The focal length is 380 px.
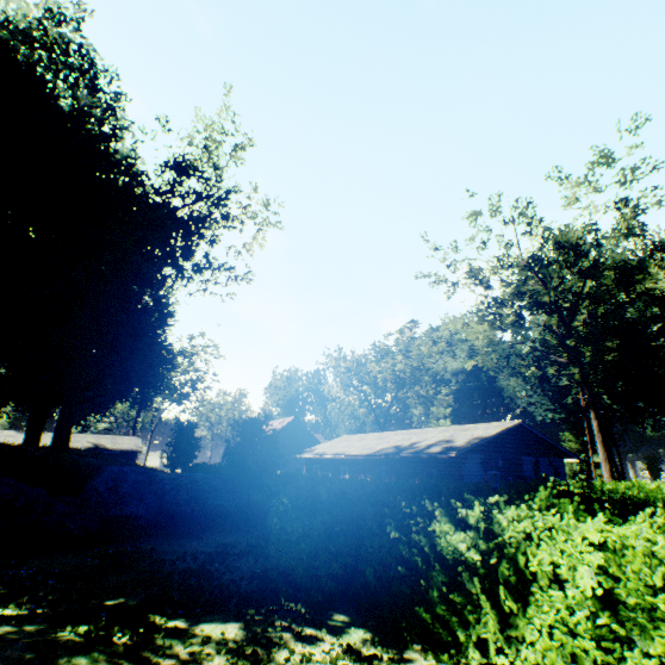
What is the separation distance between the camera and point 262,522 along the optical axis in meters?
17.6

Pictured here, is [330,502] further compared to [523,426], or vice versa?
[523,426]

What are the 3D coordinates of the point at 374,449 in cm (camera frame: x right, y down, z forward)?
(314, 893, 2835)

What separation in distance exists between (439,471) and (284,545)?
17.3 m

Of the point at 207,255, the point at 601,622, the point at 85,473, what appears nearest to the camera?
the point at 601,622

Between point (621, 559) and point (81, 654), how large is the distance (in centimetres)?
701

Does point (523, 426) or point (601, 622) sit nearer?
point (601, 622)

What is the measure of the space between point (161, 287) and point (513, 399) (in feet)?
207

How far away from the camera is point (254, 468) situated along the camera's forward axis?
1721cm

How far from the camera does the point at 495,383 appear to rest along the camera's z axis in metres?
73.2

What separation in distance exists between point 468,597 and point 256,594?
15.8ft

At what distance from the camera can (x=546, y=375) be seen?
58.0 m

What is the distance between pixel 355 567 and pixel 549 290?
3019 centimetres

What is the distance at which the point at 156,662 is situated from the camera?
16.2 feet

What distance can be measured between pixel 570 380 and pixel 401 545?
193 ft

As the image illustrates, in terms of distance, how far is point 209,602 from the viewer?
7.45 metres

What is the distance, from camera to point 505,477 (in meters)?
23.5

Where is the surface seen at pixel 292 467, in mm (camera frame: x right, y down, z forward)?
(-6735, 22739, 62176)

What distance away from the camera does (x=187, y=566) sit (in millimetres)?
10106

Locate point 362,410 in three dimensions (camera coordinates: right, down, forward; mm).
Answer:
(4224, 11277, 53732)

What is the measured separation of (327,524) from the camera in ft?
26.0

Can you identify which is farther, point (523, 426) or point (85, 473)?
point (523, 426)

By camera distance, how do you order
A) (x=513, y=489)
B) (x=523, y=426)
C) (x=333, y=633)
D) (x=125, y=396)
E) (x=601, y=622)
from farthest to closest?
(x=125, y=396) → (x=523, y=426) → (x=513, y=489) → (x=333, y=633) → (x=601, y=622)
